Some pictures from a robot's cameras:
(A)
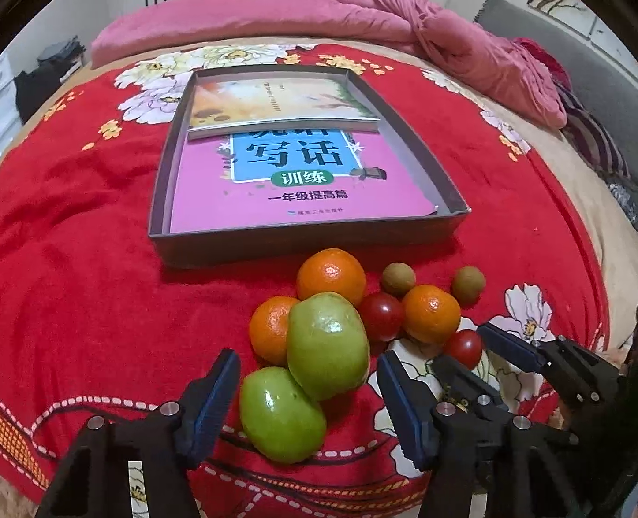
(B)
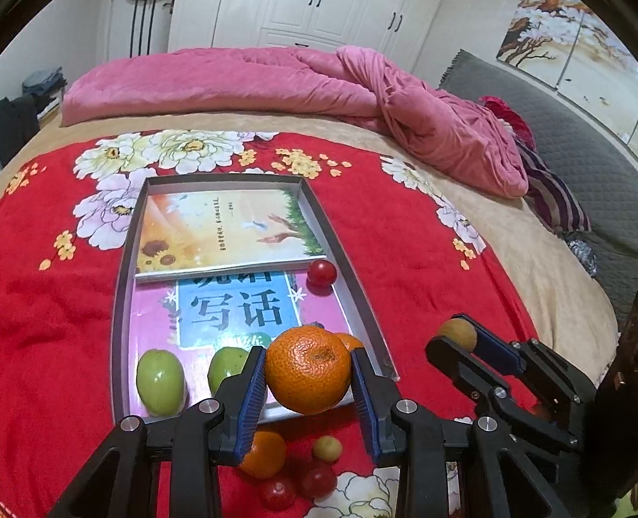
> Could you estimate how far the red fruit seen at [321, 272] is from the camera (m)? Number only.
0.277
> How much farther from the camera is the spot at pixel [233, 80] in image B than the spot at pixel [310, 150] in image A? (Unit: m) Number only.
0.327
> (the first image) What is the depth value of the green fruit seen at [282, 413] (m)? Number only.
0.110
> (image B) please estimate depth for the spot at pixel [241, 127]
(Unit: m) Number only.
0.533
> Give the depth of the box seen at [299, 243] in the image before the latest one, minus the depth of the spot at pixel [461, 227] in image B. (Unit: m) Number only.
-0.273
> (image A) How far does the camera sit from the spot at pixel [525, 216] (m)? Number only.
0.253
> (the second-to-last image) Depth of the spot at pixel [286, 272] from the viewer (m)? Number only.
0.174
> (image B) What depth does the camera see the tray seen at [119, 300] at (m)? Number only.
0.186
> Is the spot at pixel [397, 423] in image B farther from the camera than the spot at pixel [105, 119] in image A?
no
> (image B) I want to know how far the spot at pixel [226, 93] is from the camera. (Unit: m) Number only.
0.553
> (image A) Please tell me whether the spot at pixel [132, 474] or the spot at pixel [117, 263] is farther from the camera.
spot at pixel [117, 263]
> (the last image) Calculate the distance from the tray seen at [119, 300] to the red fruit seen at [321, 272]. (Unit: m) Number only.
0.196
